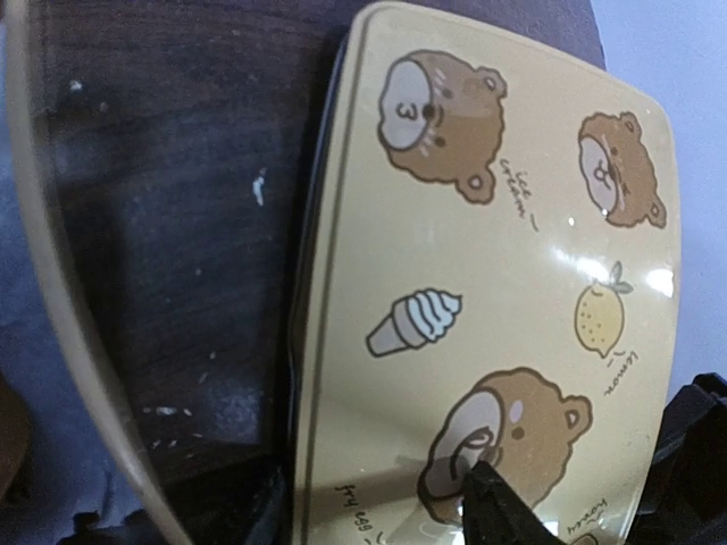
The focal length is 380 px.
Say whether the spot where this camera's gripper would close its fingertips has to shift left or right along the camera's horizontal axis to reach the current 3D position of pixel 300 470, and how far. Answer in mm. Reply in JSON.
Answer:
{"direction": "left", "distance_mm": 18}

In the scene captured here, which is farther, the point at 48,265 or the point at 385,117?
the point at 385,117

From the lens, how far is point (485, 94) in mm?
88

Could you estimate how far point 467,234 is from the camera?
0.09 meters

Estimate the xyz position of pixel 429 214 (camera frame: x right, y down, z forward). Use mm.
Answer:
(13, -16, 85)

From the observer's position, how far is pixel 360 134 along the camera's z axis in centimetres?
8.2

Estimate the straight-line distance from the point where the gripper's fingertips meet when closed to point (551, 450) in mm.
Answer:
50

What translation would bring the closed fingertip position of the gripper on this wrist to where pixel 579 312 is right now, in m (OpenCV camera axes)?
(0.055, -0.045, 0.000)

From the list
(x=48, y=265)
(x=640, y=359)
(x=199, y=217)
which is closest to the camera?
(x=48, y=265)

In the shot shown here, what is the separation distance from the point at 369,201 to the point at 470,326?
1.46 inches

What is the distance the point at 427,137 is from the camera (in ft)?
0.28

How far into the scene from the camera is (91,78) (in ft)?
0.18

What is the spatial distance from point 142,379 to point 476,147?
0.308 ft

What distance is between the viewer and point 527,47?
3.61 inches

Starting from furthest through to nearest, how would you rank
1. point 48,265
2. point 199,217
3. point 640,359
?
point 640,359, point 199,217, point 48,265

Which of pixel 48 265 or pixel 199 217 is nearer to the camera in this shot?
pixel 48 265

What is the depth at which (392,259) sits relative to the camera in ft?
0.28

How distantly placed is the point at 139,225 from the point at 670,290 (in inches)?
5.87

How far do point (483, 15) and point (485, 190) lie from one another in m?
0.12

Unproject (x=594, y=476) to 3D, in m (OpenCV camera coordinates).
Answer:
(0.069, 0.060, 0.095)

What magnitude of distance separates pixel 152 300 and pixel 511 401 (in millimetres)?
88

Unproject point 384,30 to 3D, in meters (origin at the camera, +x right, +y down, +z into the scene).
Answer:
(0.003, -0.065, 0.084)

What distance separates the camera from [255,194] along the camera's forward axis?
0.09 meters

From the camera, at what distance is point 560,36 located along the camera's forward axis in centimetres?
21.3

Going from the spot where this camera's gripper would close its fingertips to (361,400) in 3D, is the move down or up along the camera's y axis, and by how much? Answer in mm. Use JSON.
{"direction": "up", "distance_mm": 27}

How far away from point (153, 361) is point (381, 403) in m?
0.05

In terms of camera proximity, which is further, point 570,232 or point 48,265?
point 570,232
